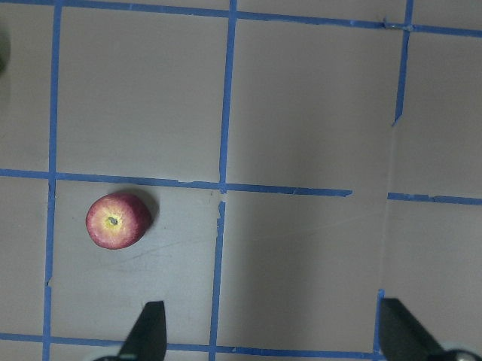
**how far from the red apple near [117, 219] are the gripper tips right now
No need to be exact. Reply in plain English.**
13in away.

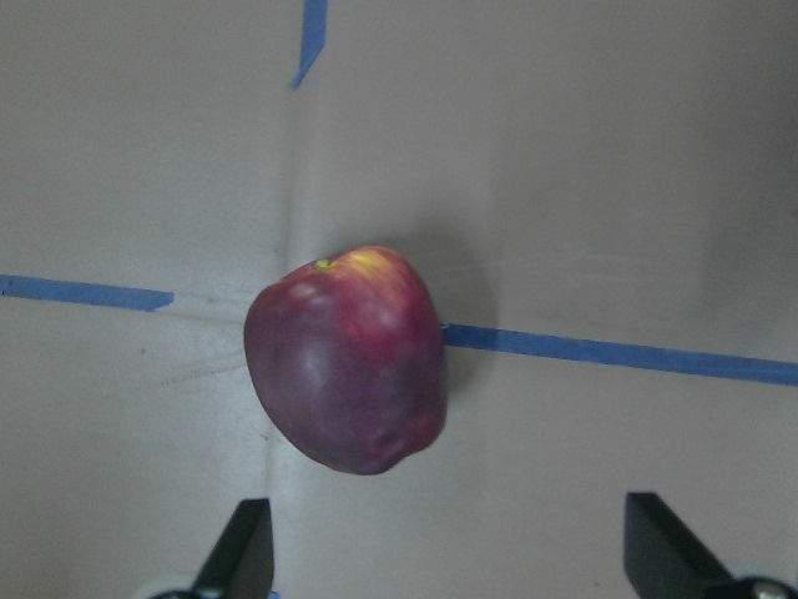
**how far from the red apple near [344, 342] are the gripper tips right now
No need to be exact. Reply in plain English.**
2in away.

